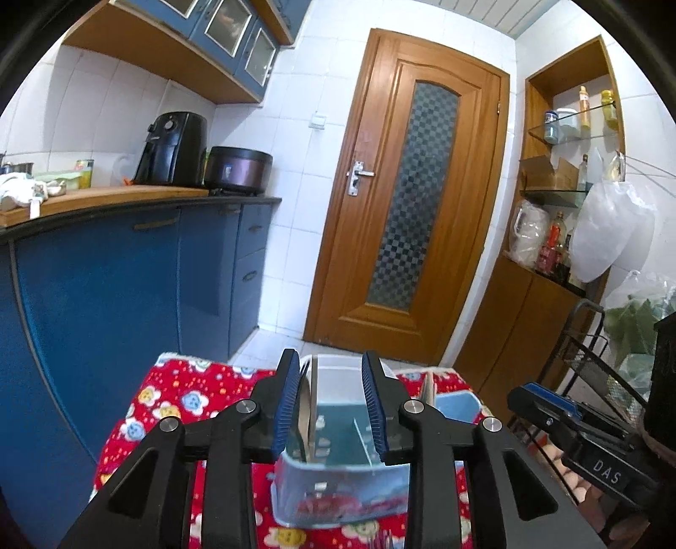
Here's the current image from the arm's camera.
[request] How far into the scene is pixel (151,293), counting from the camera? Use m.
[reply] 0.536 m.
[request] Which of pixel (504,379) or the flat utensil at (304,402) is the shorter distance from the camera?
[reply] The flat utensil at (304,402).
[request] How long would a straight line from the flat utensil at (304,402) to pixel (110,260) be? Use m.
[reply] 0.481 m.
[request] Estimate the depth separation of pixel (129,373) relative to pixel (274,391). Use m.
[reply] 0.389 m.
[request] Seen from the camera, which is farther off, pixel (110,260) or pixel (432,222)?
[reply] Pixel (432,222).
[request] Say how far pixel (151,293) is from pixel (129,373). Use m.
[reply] 0.213 m.
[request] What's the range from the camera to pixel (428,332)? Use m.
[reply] 1.450 m.
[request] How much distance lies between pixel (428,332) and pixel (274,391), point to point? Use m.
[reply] 1.498 m.
